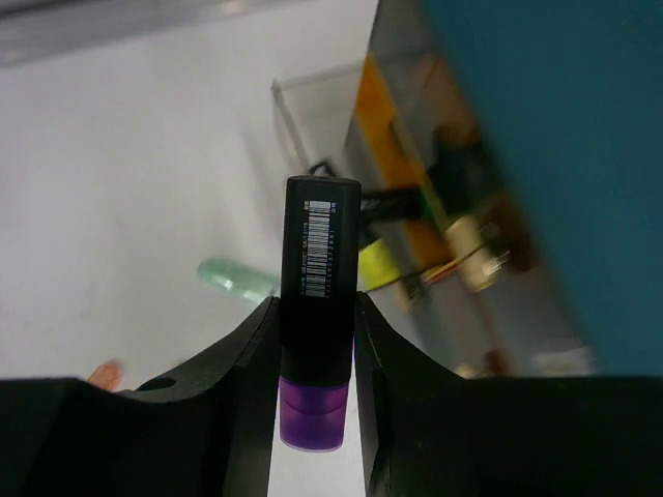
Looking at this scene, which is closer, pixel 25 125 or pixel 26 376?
pixel 26 376

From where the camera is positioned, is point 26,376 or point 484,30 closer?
point 484,30

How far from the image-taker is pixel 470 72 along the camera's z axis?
0.20 metres

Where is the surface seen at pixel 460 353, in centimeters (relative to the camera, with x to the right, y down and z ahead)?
(9.6, 7.7, 30.9)

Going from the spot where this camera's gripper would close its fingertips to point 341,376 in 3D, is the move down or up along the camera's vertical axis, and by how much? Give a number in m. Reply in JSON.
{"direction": "down", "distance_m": 0.022}

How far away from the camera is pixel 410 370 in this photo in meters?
0.08

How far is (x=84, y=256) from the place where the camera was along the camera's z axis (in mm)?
388

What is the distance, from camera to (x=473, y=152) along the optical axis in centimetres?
20.7

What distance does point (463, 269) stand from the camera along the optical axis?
22.4 centimetres

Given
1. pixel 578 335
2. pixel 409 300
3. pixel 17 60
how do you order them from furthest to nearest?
pixel 17 60, pixel 409 300, pixel 578 335

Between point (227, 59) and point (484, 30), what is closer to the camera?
point (484, 30)

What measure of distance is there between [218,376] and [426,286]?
272mm

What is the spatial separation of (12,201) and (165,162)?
148 millimetres

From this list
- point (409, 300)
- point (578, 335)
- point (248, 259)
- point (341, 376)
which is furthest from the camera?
point (248, 259)

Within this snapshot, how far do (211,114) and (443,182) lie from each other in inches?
11.58

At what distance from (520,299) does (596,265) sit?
1.58 inches

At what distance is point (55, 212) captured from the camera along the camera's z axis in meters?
0.40

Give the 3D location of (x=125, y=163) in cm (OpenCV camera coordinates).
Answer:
(-21.2, -9.0, 41.5)

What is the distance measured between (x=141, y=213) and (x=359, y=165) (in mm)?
220

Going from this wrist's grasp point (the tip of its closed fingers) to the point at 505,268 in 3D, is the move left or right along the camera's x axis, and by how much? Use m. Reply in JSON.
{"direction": "right", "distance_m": 0.095}

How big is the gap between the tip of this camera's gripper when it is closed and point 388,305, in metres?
0.26

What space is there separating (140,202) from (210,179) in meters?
0.07

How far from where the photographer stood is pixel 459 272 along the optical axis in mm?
265

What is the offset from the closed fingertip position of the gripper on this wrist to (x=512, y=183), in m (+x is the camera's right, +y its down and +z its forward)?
(0.088, -0.050, 0.039)

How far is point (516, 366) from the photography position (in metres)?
0.24

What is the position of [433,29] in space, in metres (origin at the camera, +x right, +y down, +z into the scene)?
(0.050, -0.112, 0.205)

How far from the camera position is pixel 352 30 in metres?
0.48
